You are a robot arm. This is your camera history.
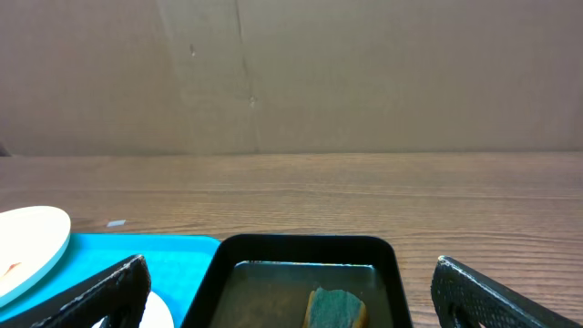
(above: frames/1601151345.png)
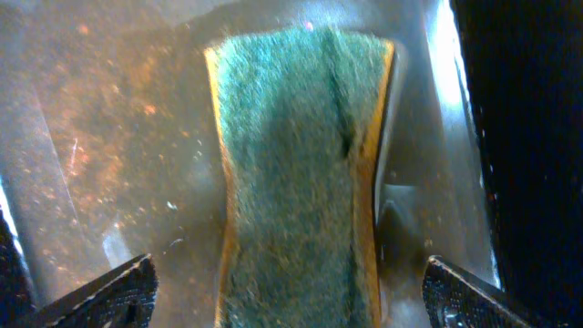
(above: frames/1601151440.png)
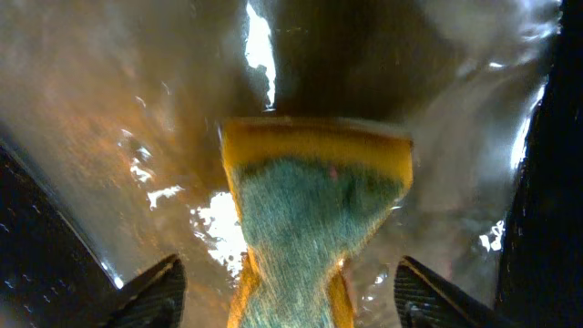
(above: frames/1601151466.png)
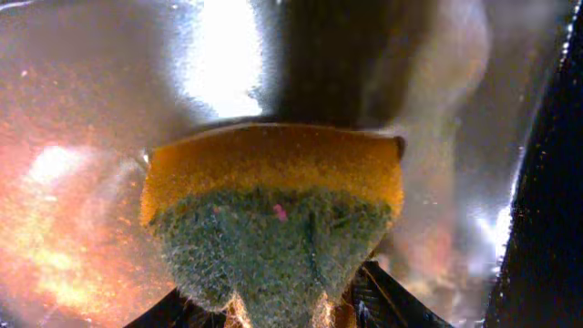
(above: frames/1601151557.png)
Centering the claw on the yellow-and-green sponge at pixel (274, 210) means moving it 3 mm to the left and 38 mm up.
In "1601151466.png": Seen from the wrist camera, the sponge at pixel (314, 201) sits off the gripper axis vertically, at 29 mm up.
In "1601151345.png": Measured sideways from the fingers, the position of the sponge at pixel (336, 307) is 40 mm to the right.
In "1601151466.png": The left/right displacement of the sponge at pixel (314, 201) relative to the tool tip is 7 mm to the right.
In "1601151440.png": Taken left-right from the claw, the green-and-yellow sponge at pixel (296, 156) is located 2 mm to the right.
